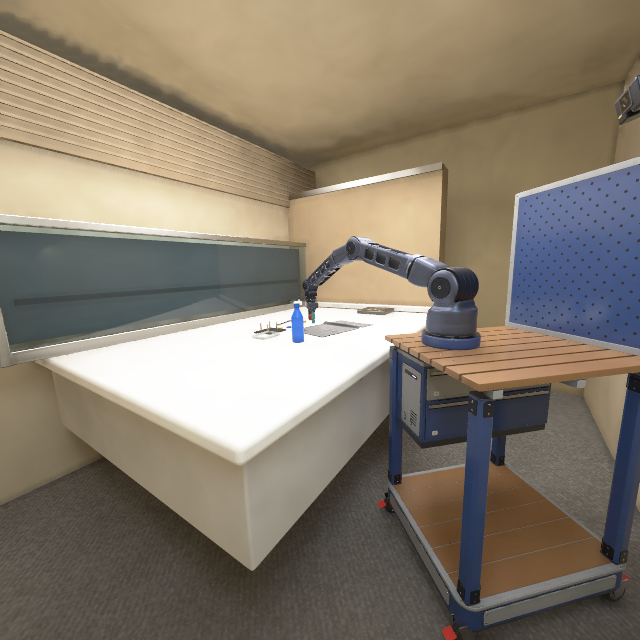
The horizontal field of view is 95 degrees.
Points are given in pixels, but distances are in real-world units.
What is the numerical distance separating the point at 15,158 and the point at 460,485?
2.614m

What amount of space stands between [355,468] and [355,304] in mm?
1503

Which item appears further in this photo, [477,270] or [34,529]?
[477,270]

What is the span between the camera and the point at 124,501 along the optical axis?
1476mm

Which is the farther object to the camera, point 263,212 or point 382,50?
point 263,212

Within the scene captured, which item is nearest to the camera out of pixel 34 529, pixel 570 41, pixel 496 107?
pixel 34 529

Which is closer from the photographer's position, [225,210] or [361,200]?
[225,210]

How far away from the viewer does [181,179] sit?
82.50 inches

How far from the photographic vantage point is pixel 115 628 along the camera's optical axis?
0.946 metres

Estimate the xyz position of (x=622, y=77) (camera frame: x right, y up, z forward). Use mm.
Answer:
(2110, 1691, 2039)

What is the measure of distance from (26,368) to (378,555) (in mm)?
1919

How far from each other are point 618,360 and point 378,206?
207.6 centimetres

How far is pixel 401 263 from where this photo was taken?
1178 mm

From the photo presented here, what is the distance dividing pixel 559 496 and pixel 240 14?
2.841 meters

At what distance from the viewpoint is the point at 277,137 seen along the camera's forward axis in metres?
2.797

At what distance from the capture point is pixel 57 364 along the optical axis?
4.370 feet

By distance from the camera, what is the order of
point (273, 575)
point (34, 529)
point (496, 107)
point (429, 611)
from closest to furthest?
1. point (429, 611)
2. point (273, 575)
3. point (34, 529)
4. point (496, 107)

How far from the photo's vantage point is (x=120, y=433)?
3.793 feet

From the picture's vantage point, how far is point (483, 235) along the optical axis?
2690 mm

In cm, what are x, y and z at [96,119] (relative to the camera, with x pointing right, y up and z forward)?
(-127.0, 113.9, 166.1)

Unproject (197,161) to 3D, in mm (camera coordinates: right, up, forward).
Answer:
(-912, 1180, 2177)

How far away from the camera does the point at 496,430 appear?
1126mm

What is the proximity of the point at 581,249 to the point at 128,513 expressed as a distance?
2.206m
